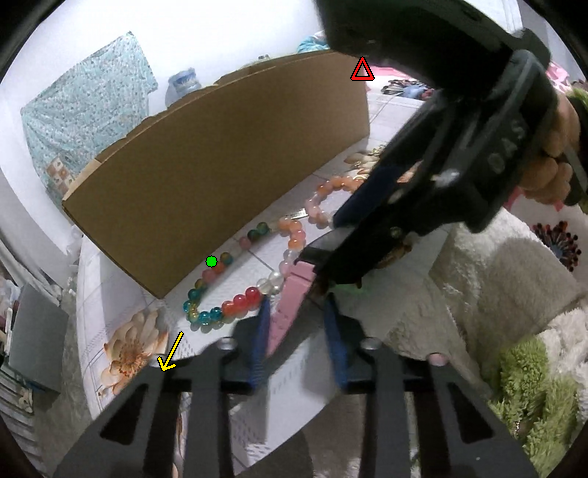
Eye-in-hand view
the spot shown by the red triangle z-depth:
0.175 m
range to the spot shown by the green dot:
0.170 m
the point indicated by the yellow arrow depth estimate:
0.062 m
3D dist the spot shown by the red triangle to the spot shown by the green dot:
0.243 m
